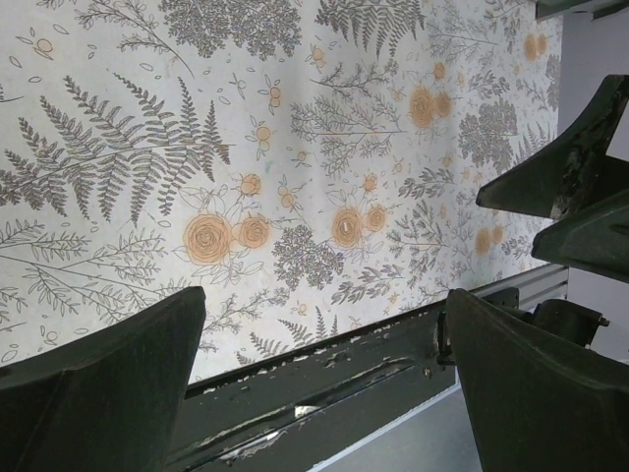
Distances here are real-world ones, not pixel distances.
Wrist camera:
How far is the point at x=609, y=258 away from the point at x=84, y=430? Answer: 21.9 cm
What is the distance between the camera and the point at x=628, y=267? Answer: 19.5 cm
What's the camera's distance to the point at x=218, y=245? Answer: 34.0 cm
